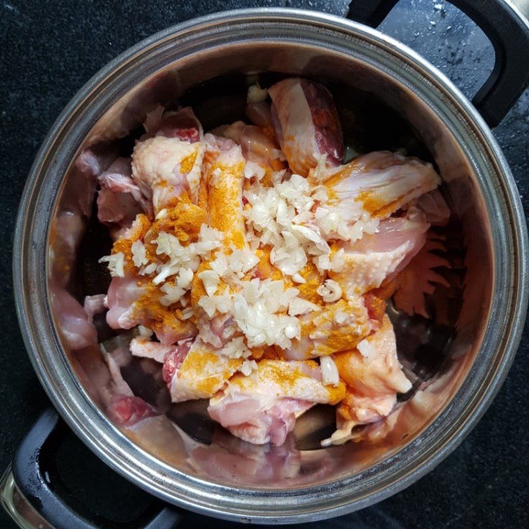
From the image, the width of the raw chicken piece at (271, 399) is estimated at 4.2 centimeters.
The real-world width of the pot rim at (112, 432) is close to 24.2 centimeters.
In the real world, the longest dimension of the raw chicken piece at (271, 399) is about 6.9 centimeters.
